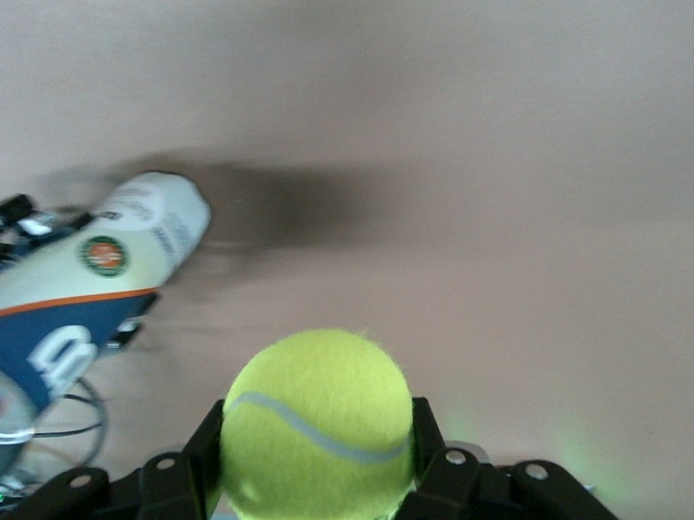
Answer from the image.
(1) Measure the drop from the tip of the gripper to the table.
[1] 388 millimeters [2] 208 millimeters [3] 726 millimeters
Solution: 2
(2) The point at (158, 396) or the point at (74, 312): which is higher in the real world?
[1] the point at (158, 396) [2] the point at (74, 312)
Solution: 2
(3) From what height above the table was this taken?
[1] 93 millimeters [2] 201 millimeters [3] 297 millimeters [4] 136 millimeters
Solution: 3
